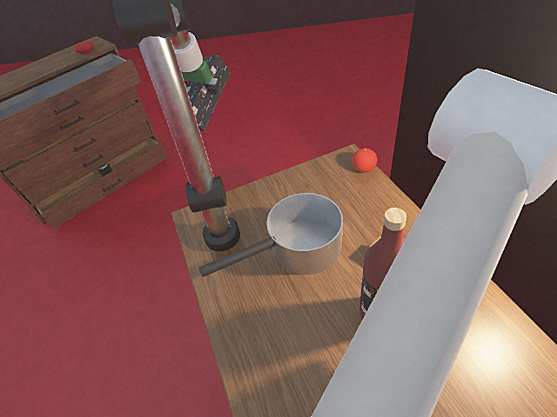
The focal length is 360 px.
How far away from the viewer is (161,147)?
2251 mm

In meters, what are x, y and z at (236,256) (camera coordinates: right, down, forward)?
(-0.087, 0.099, 0.744)

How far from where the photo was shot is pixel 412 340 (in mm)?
238

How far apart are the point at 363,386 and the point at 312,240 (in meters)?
0.65

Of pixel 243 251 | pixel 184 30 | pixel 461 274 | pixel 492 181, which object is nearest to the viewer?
pixel 461 274

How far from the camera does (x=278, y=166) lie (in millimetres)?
2165

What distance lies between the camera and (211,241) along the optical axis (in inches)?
34.48

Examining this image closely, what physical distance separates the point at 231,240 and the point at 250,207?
0.456 ft

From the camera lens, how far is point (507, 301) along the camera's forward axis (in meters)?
0.72

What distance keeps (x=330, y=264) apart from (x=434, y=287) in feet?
1.89

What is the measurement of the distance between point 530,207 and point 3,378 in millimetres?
1939

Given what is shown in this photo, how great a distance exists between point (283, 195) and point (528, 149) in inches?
29.47

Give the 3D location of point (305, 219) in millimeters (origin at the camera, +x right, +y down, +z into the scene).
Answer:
(68, 28, 927)

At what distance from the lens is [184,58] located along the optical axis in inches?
35.04

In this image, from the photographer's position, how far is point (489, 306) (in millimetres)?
723

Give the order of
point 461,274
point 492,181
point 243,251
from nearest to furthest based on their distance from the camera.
point 461,274 < point 492,181 < point 243,251

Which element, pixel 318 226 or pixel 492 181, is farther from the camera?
pixel 318 226

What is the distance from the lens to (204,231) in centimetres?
90.0

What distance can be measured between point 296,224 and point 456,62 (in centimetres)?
53.7

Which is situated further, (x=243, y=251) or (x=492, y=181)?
(x=243, y=251)

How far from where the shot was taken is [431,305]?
245mm

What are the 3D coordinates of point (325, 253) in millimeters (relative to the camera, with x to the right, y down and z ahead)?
(102, 96, 776)

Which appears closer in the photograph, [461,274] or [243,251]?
[461,274]
